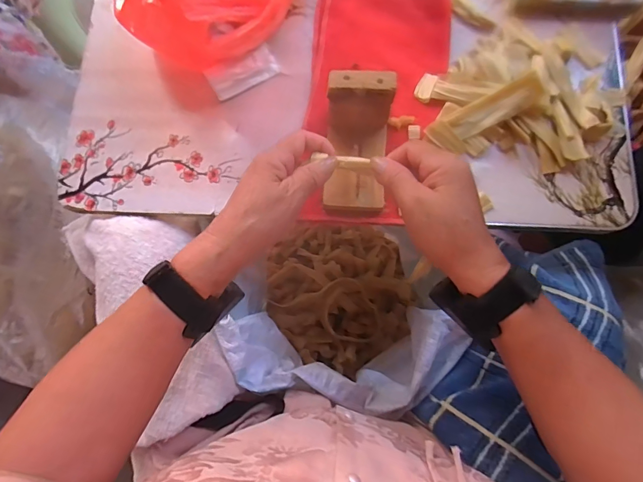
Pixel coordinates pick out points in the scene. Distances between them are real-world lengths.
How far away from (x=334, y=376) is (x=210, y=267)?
0.216 metres

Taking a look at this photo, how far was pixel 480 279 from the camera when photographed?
0.278 meters

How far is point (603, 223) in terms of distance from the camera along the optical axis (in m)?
0.391

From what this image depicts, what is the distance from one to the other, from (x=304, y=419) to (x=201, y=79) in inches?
14.44

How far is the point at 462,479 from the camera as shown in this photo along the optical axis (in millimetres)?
266

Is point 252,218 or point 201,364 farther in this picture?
point 201,364

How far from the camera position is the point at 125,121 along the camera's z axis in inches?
17.47

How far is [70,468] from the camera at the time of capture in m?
0.254

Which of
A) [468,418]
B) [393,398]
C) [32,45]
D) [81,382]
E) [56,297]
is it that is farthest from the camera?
[32,45]

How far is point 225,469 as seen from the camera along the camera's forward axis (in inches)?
9.34

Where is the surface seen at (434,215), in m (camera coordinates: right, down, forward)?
(0.081, -0.018, 0.282)

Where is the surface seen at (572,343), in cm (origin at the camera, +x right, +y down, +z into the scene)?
(16.9, 6.9, 26.7)

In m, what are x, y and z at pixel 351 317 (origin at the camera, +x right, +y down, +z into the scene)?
(0.047, 0.121, 0.626)

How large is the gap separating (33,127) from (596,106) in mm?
745

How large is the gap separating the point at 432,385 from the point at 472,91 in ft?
1.063

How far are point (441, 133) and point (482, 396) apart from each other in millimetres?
267

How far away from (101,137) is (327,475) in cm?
41.1

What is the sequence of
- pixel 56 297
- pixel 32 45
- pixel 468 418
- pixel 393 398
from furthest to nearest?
pixel 32 45 > pixel 56 297 > pixel 393 398 > pixel 468 418

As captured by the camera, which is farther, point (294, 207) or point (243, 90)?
point (243, 90)

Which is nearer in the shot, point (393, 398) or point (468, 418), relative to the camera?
point (468, 418)

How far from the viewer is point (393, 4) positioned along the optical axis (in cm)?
45.0

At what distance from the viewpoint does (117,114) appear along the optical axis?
44.4 centimetres

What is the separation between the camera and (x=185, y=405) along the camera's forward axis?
39.5 cm
